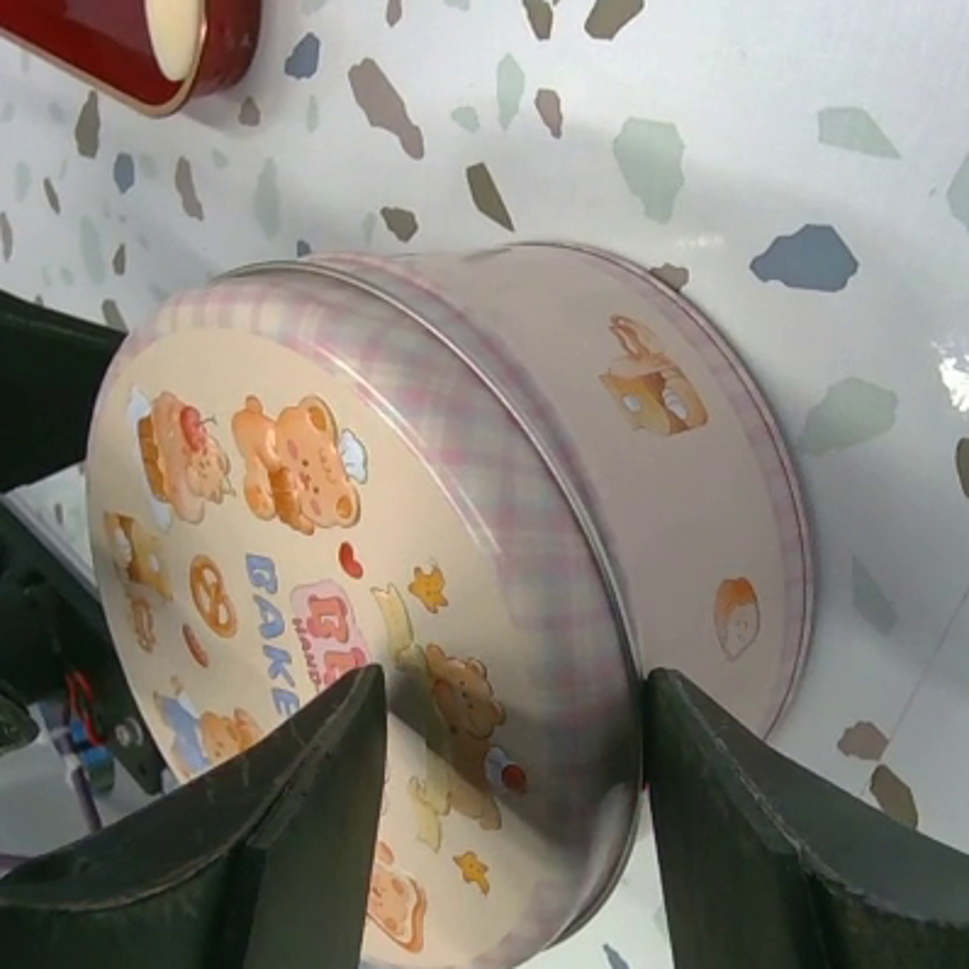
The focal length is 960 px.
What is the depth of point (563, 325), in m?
0.16
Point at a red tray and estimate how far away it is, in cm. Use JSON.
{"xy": [81, 25], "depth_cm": 30.0}
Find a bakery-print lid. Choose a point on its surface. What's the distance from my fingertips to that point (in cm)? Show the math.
Where the fingertips would meet: at (511, 692), depth ≈ 14.9 cm
Bakery-print lid: at (320, 502), depth ≈ 15.7 cm
Forward = object depth − fingertip depth = 15.7 − 14.9 = 0.8 cm
Right of the fingertips ≈ -3.1 cm
Down from the fingertips ≈ -3.0 cm
Straight-line distance = √(forward² + right² + down²) = √(0.8² + (-3.1)² + (-3.0)²) = 4.4 cm
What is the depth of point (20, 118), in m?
0.36
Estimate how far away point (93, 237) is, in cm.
34.6
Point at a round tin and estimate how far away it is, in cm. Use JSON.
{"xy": [488, 475], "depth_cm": 13.9}
